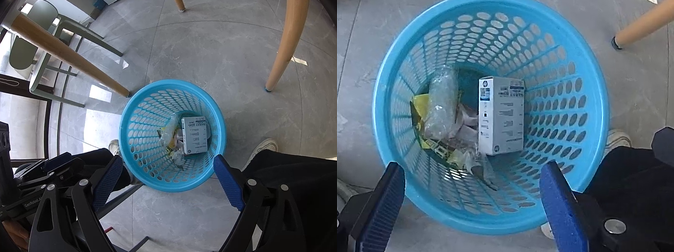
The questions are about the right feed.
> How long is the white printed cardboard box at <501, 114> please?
103mm
